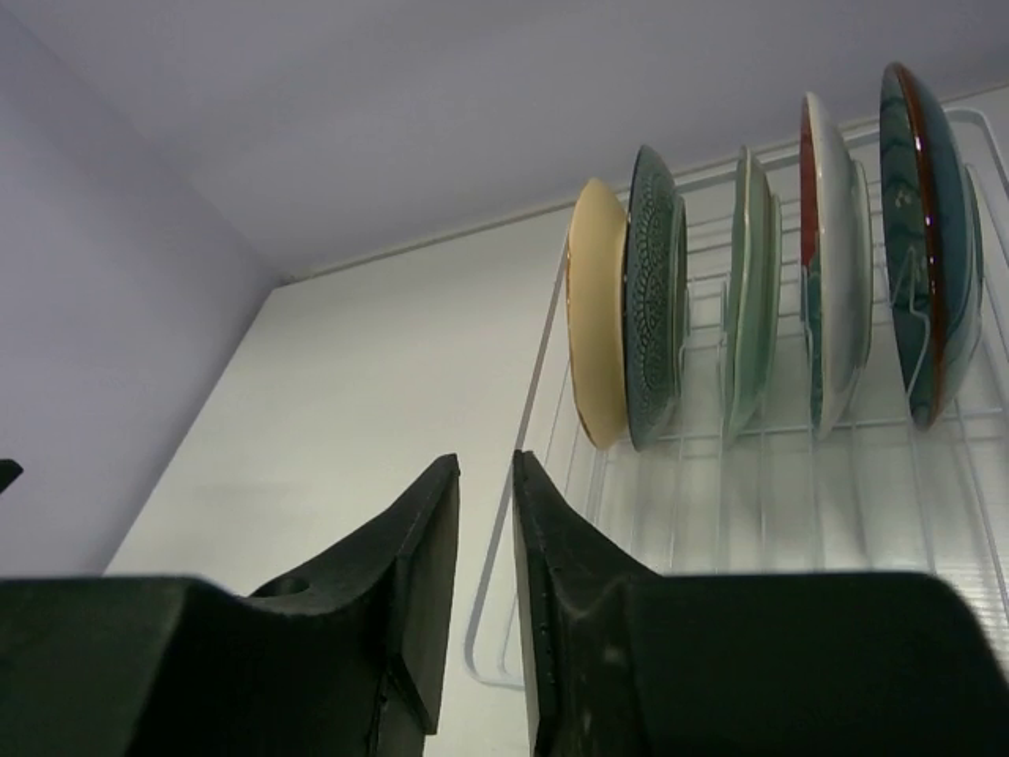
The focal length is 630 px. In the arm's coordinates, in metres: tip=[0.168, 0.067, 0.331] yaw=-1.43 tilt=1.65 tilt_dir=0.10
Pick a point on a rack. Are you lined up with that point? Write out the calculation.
Rack: at (789, 491)
Spot straight below the gripper: below the image
Gap right in the image ≈ 0.064 m
Gap up in the image ≈ 0.158 m
Image right, in the arm's axes = (cos(yaw), sin(yaw)) = (cos(-1.43), sin(-1.43)) = (0.140, -0.990)
Image up, in the arm's axes = (-sin(yaw), cos(yaw)) = (0.990, 0.140)
Move = gap right × image right + gap up × image up = 0.064 × (0.140, -0.990) + 0.158 × (0.990, 0.140) = (0.165, -0.041) m
Target = tip + move = (0.168, 0.067) + (0.165, -0.041) = (0.333, 0.026) m
Length of the move = √(0.165² + (-0.041)²) = 0.170 m
Lined up (within 0.02 m)? 0.170 ≥ 0.02, so no
